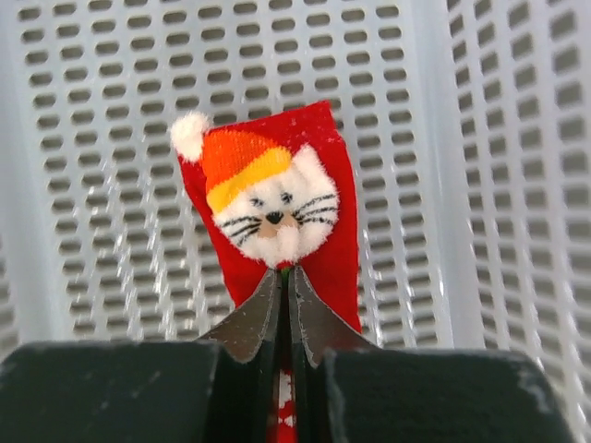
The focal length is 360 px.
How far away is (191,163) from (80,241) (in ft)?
0.22

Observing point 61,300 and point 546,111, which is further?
point 61,300

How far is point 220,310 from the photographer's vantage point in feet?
0.54

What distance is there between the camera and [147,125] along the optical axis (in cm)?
15.8

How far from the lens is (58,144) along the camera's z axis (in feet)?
0.52

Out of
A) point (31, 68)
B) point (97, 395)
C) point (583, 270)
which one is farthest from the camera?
point (31, 68)

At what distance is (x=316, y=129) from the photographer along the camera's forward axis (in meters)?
0.14

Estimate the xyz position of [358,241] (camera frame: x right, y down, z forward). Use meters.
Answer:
(0.029, 0.008, 0.165)

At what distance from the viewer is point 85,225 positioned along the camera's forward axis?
6.30 inches

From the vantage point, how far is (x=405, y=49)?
16.2 centimetres

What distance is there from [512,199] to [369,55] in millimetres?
87

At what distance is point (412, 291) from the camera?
16.8 cm

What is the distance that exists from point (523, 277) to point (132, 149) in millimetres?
171

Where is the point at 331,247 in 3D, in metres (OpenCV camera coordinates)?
(0.014, 0.009, 0.144)

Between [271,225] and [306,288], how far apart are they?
0.03m

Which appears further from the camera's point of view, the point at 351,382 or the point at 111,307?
the point at 111,307

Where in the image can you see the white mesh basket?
[111, 138]

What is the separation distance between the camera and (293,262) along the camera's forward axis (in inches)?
5.33
